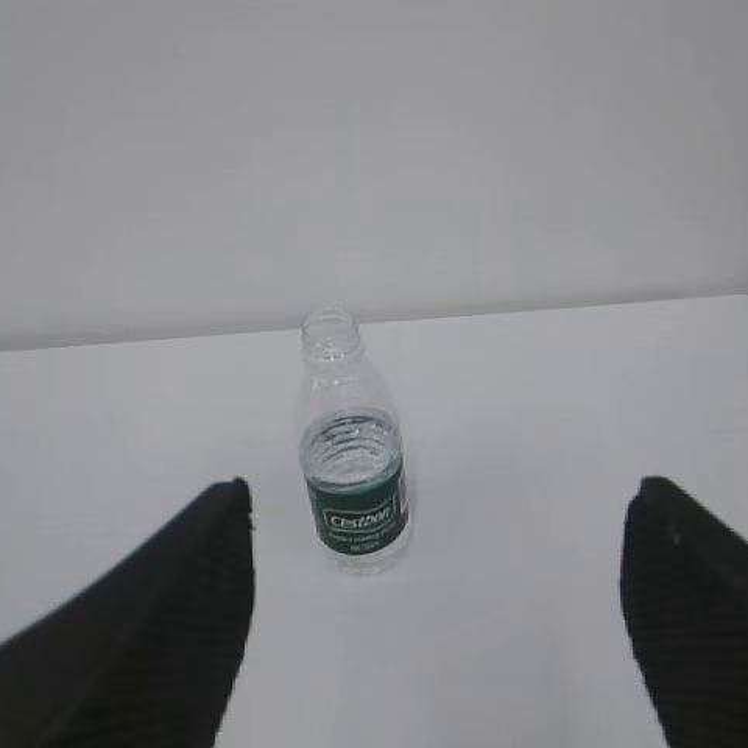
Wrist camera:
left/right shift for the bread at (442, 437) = not in this picture
